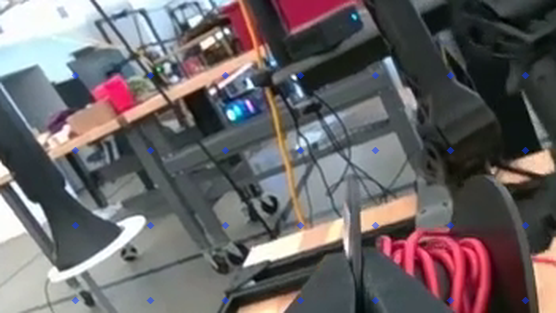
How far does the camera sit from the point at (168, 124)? about 9.4 ft
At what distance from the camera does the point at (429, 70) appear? about 1.8 ft
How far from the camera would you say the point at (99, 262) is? about 5.9 ft
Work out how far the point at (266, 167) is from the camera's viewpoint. about 9.2 ft
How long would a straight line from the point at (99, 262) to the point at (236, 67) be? about 3.2 ft
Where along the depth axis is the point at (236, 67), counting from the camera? about 7.3 ft
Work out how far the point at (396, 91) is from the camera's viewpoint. about 7.1 ft
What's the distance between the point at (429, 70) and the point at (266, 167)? about 7.4 ft
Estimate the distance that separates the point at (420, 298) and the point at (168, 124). about 9.4 ft
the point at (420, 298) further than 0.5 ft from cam nope
